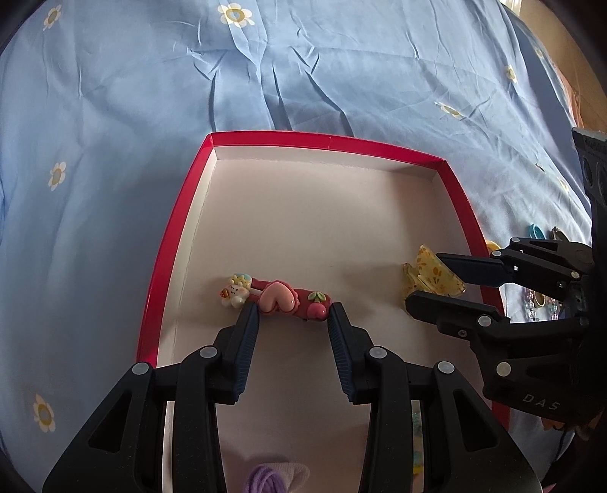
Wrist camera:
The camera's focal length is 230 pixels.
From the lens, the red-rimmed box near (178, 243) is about 12.8 cm away.
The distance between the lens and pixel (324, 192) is 17.1 cm.
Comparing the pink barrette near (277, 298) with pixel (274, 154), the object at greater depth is pixel (274, 154).
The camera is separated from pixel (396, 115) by 21.9 cm.
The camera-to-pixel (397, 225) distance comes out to 16.1 cm.
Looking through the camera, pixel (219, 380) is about 6.8 cm away.
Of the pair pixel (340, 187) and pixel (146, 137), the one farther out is pixel (146, 137).
